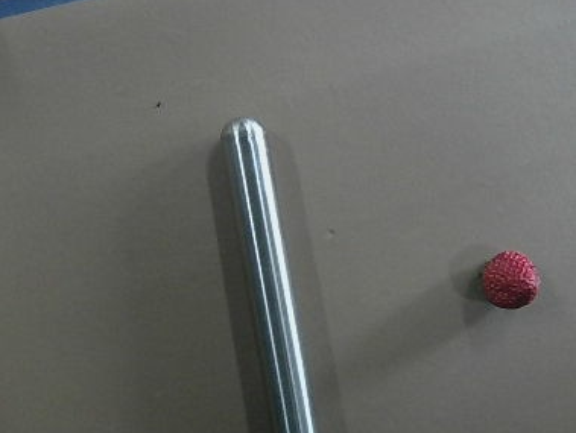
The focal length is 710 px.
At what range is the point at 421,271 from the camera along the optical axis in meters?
0.40

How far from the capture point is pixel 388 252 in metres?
0.39

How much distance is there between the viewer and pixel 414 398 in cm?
39.9

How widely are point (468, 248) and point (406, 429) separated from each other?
4.23 inches

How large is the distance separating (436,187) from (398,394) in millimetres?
118

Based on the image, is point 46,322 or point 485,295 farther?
point 485,295

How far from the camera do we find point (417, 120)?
392mm

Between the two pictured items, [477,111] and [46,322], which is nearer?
[46,322]

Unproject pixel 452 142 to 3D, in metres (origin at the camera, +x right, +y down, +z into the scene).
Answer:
(0.093, -0.042, 0.396)

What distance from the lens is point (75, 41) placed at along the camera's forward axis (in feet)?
1.20

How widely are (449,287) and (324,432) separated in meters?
0.11

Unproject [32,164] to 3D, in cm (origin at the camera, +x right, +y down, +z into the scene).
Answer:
(-13.0, -2.7, 36.5)

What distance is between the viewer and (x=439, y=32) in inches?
15.44

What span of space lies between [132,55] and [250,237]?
11.3 cm

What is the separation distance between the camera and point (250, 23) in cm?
37.8

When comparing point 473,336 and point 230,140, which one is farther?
point 473,336

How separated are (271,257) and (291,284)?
0.064ft

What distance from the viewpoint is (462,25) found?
1.293ft

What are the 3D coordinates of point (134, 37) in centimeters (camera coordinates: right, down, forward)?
(-8.0, -9.4, 37.0)

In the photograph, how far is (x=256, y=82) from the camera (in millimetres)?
379

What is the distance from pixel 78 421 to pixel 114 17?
21.0cm
